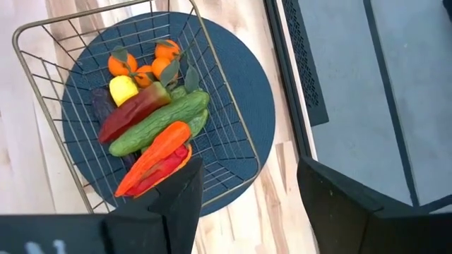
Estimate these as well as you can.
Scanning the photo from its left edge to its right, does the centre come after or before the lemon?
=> after
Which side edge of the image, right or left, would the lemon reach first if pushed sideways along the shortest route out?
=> left
